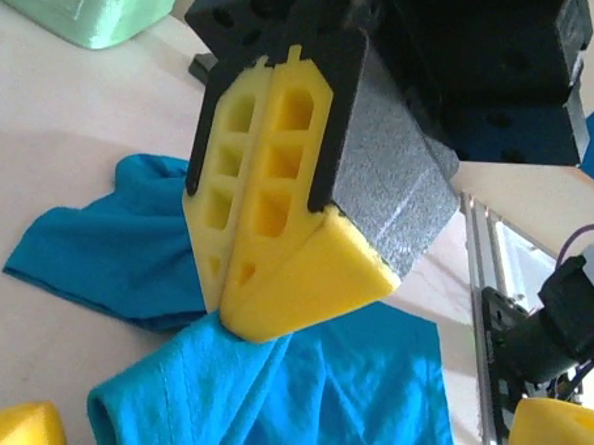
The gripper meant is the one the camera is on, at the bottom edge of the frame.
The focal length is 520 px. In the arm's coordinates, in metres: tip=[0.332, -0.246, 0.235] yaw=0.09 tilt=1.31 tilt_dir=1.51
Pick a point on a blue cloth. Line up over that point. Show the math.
Blue cloth: pixel (284, 443)
Where the gripper would land: below the picture
Offset right in the picture ≈ 0.105 m
Offset up in the picture ≈ 0.103 m
Picture right, in the arm's axes = (cos(yaw), sin(yaw)) = (cos(0.09), sin(0.09)) = (0.996, 0.090)
Picture up, in the arm's axes = (-sin(yaw), cos(yaw)) = (-0.090, 0.996)
Move = offset right * picture right + offset up * picture up = 0.105 * (0.996, 0.090) + 0.103 * (-0.090, 0.996) = (0.095, 0.112) m
Target = tip + move = (0.332, -0.246) + (0.095, 0.112) = (0.427, -0.134) m
Distance to move = sqrt(0.095^2 + 0.112^2) = 0.147 m
Lined up before moving (within 0.02 m)? 0.147 >= 0.02, so no
